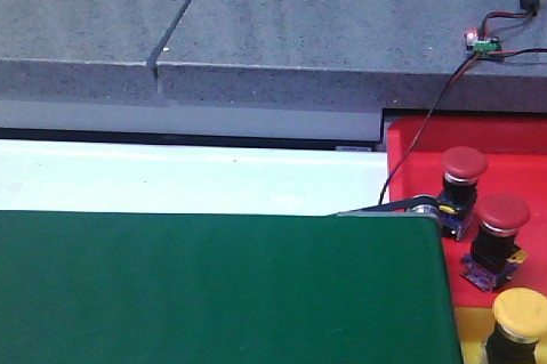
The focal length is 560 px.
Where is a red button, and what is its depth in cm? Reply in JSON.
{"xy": [464, 162], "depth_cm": 45.6}
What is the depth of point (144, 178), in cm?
56.9
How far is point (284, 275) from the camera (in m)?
0.380
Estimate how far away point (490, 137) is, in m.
0.576
